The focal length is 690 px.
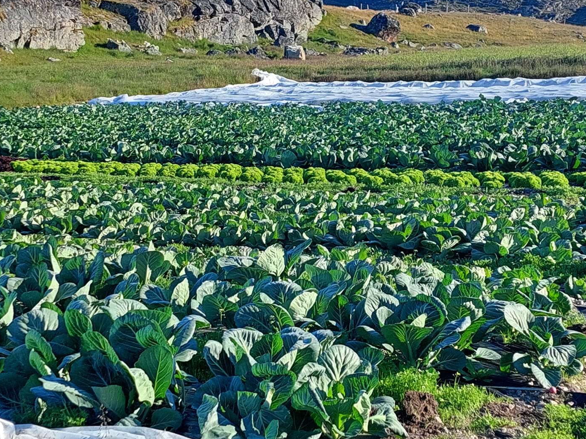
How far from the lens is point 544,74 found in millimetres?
40462

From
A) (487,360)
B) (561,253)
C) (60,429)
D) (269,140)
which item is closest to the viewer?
(60,429)

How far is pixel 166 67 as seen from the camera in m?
50.7

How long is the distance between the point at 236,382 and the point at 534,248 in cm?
480

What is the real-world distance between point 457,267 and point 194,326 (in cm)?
297

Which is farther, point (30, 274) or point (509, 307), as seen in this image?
point (30, 274)

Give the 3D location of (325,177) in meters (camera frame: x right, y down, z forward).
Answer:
(0.70, -0.92, 14.83)

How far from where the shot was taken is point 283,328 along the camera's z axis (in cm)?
478

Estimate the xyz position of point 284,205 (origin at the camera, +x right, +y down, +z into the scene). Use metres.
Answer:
(-0.12, -0.21, 10.37)

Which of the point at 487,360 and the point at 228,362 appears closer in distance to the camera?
the point at 228,362

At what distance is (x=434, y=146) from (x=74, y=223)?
31.8 ft

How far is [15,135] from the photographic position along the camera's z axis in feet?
70.7

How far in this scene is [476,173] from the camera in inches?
581

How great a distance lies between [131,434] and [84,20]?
3122 inches

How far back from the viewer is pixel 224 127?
2180 cm

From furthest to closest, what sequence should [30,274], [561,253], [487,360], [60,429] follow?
[561,253]
[30,274]
[487,360]
[60,429]

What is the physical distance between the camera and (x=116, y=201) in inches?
431

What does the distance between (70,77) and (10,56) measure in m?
22.2

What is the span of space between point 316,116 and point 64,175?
11449 mm

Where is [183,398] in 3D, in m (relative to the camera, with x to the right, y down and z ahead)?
(-0.65, 1.06, 4.08)

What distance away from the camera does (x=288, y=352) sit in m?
4.17

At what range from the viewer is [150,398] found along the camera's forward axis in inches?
150

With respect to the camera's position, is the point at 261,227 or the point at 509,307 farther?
the point at 261,227
